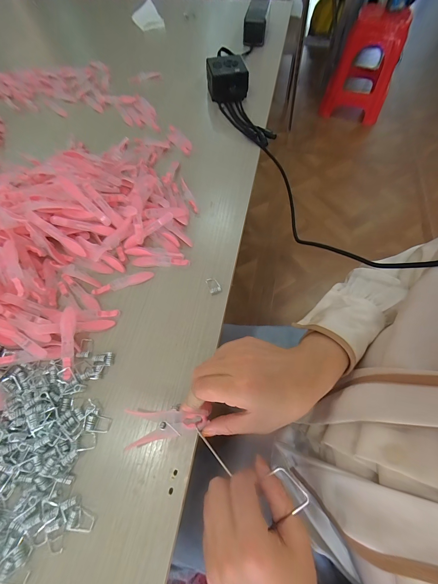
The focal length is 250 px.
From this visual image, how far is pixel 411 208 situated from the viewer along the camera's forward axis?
1.318 m

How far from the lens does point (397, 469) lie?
0.547 ft

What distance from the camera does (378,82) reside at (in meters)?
1.413

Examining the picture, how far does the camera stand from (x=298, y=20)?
4.590 ft

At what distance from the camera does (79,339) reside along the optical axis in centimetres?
29.7

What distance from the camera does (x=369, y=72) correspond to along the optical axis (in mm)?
1854

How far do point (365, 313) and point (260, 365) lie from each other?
5.72 inches

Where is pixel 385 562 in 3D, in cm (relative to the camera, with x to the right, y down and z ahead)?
(10.6, 17.2, 16.0)

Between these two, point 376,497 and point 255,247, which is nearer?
point 376,497

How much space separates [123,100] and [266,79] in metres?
0.417

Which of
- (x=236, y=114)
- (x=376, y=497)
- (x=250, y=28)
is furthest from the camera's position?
(x=250, y=28)

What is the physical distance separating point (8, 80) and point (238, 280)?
94.8cm

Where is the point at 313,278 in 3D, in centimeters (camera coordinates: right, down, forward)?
(42.5, -5.9, 113.1)

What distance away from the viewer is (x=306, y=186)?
1.354 metres

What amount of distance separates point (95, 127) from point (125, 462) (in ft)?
1.955

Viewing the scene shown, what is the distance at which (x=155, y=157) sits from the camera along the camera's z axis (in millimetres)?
447

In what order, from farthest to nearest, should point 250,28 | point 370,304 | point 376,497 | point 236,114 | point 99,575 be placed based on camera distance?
point 250,28, point 236,114, point 370,304, point 99,575, point 376,497

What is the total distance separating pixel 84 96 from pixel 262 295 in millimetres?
905

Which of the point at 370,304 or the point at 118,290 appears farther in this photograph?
the point at 118,290

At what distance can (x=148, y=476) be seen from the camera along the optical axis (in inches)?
9.38

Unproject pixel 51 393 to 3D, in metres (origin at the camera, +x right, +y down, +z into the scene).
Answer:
(-0.177, 0.108, 0.267)

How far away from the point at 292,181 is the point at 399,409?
1.509 metres
